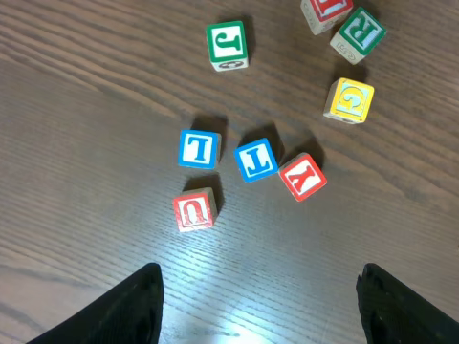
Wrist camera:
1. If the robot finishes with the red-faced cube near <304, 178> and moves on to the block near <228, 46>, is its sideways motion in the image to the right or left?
left
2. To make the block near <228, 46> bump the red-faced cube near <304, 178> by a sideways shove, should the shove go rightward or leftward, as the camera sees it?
rightward
